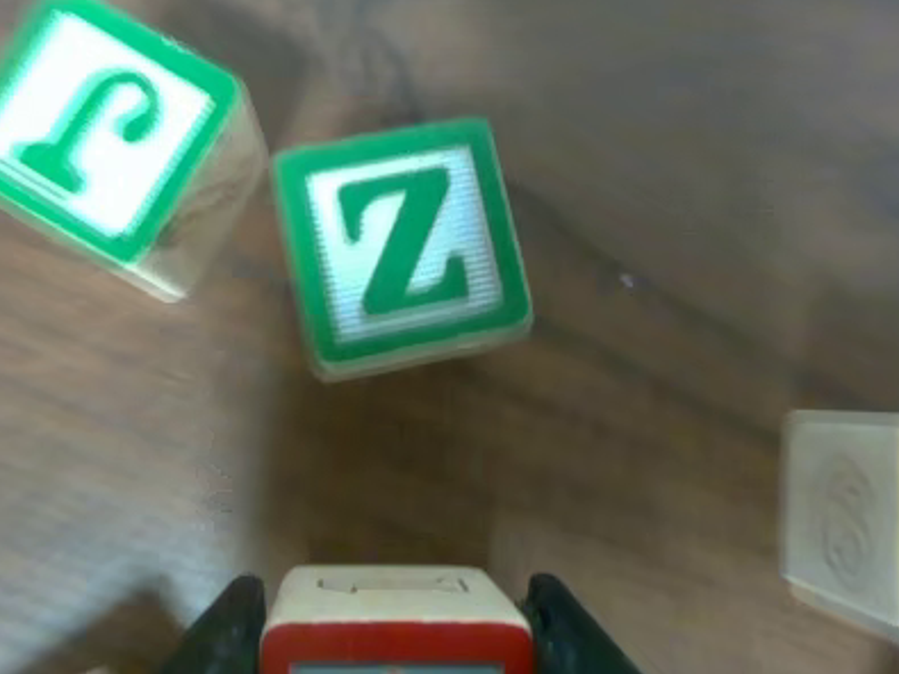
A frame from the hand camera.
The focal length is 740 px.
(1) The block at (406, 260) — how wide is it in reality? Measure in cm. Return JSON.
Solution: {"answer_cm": 2.9}
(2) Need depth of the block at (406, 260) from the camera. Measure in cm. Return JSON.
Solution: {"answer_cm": 9.7}
